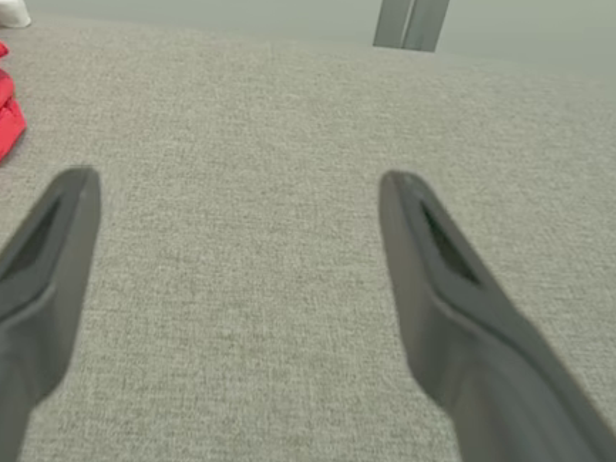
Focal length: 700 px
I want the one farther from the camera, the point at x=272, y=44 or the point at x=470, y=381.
point at x=272, y=44
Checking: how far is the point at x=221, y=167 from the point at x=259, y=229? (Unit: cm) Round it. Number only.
5
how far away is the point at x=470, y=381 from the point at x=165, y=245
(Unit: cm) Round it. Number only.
21
